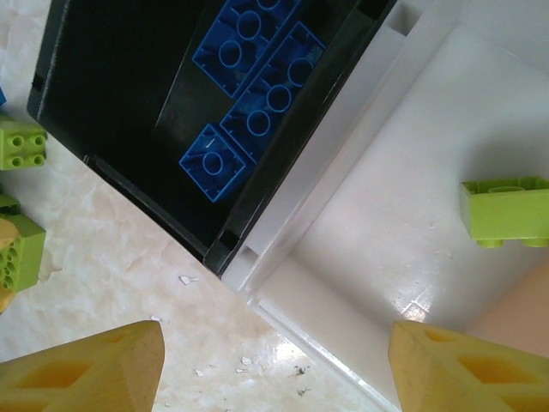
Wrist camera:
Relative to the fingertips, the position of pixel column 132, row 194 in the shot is higher.
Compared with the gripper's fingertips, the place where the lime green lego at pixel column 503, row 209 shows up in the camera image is higher.
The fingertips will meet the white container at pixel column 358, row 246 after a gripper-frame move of 47 mm right, 28 mm down and 91 mm forward.
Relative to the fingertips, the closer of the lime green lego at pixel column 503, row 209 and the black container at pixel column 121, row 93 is the lime green lego.
